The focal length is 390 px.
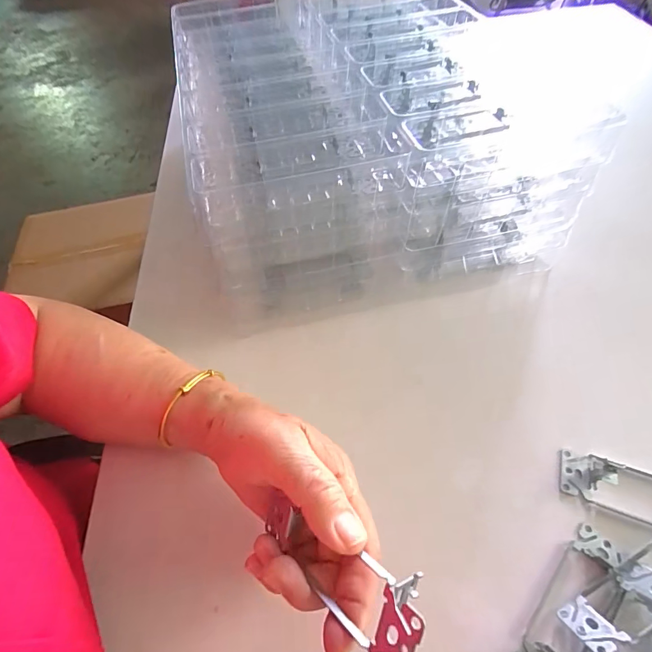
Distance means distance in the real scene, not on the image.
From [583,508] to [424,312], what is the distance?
7.66 inches

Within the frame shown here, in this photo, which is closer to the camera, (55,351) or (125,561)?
(125,561)

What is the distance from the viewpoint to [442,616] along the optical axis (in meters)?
0.26

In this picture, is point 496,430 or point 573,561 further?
point 496,430

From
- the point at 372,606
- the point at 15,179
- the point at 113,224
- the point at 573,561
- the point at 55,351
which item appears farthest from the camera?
the point at 15,179

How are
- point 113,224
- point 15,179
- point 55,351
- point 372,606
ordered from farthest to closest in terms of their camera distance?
point 15,179
point 113,224
point 55,351
point 372,606

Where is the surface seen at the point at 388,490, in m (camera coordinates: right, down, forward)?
(0.047, 0.126, 0.304)

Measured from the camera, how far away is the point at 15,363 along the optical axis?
0.906ft

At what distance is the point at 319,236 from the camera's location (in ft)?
1.10

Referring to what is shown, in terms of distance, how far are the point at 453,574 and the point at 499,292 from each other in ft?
0.84

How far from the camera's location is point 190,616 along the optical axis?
0.26 m

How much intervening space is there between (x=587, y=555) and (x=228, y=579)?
0.24 meters

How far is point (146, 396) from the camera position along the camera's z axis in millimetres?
283

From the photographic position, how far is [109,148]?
180.9cm

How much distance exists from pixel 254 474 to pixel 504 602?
0.18m

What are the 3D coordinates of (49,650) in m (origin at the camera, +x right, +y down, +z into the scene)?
(-0.131, 0.153, 0.181)

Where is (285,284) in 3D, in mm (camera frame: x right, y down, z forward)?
(-39, -40, 364)

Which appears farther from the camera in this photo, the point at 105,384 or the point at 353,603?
the point at 105,384

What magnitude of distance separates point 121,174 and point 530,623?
1970 mm

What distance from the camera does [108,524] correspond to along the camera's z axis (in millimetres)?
277

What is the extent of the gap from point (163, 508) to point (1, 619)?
12.1 cm

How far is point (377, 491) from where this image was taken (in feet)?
0.99

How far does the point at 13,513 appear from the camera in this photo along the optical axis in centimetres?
19.5
